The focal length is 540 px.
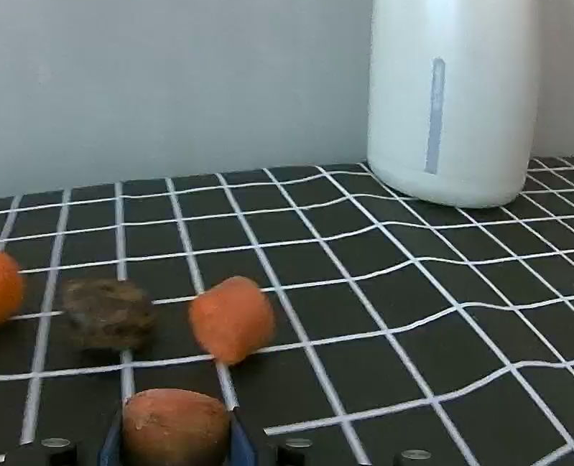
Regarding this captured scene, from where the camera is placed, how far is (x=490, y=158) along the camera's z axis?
1.156ft

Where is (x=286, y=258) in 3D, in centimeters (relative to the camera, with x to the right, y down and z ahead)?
(0.0, 1.4, 29.8)

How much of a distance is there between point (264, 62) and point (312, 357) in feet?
0.897

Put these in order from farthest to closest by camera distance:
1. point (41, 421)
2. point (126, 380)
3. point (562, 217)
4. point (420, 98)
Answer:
point (562, 217) → point (420, 98) → point (126, 380) → point (41, 421)

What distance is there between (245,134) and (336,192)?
0.331 ft

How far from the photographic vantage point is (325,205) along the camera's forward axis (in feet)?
1.185

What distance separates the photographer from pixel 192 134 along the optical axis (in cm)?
42.5

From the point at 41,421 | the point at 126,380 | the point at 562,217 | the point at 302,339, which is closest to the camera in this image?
the point at 41,421

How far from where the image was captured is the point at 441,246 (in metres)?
0.314

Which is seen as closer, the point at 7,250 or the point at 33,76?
the point at 7,250

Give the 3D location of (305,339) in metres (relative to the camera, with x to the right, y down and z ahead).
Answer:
(0.009, 0.046, 0.233)

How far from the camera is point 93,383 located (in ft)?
0.651

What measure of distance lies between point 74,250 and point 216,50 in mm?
201

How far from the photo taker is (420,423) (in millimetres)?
188

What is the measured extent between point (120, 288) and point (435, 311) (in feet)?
0.481

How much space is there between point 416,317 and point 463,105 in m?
0.162

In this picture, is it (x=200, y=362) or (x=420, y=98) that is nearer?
(x=200, y=362)

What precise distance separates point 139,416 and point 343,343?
0.128 meters

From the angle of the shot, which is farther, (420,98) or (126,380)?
(420,98)

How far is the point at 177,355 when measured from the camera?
218mm

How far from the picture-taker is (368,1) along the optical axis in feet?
1.379

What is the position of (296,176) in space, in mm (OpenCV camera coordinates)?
(8, -43, 410)

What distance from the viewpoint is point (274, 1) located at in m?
0.401
